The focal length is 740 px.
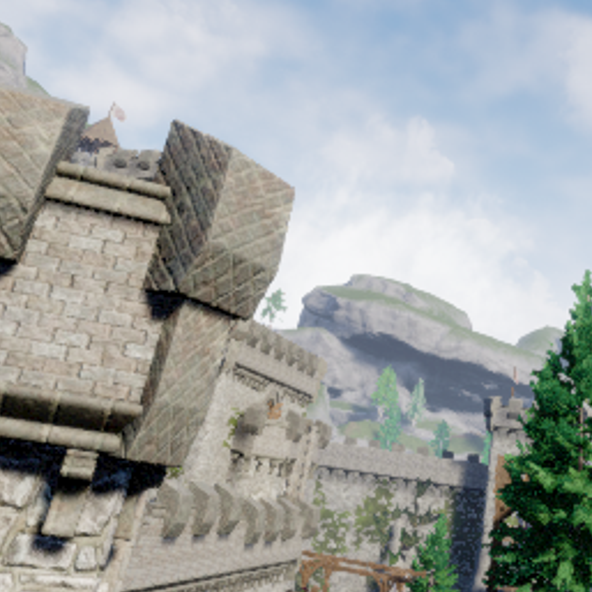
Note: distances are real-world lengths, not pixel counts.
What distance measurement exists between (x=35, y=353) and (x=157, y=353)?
124cm

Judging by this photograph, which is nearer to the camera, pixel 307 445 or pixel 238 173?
pixel 238 173

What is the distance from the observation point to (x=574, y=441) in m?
23.9

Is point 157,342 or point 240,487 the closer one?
point 157,342

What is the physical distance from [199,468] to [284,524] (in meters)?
9.12

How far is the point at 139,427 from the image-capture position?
29.5 feet

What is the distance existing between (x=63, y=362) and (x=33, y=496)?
1422 mm

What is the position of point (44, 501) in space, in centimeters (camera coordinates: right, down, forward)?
(-255, 202, 931)

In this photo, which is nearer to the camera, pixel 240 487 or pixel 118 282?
pixel 118 282

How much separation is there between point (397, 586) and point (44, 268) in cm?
6119

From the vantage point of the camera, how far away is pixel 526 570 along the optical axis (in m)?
24.4

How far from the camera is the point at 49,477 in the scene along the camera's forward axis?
9340 millimetres

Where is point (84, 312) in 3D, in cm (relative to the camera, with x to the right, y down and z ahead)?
(-228, 6, 915)

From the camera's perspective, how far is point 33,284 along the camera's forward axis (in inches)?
358

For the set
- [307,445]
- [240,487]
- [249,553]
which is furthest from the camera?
[307,445]

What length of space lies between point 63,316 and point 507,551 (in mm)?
21551

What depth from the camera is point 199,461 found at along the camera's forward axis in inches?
2333

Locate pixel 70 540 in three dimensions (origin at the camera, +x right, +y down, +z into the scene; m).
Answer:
(-2.26, 2.42, 9.30)

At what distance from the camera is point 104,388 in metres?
9.07

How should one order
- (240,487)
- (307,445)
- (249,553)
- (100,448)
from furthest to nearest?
(307,445) → (240,487) → (249,553) → (100,448)

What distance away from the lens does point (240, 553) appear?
155 ft

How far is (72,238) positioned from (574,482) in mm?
18723

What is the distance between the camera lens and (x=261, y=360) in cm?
6503
